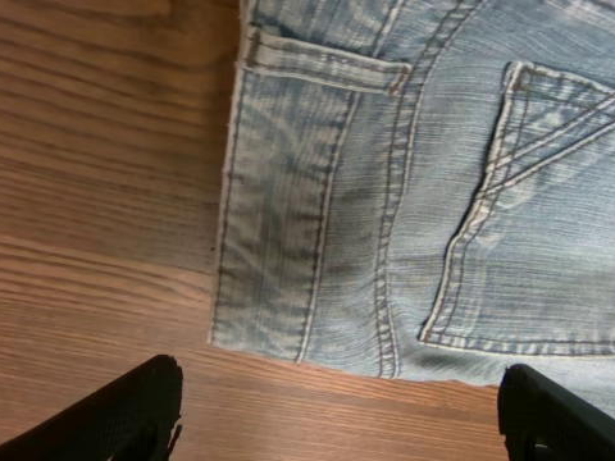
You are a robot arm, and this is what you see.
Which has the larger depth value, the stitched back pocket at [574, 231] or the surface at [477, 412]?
surface at [477, 412]
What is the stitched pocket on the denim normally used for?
It is used for carrying small items.
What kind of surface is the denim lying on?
A brown wooden surface
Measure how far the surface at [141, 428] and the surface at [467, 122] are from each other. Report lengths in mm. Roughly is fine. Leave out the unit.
150
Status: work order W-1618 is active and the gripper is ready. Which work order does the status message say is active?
Work order W-1618
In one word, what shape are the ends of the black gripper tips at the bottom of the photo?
Rounded
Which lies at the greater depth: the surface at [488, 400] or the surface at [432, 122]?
surface at [488, 400]
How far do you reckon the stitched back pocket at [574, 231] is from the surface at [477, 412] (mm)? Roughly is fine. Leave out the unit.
153
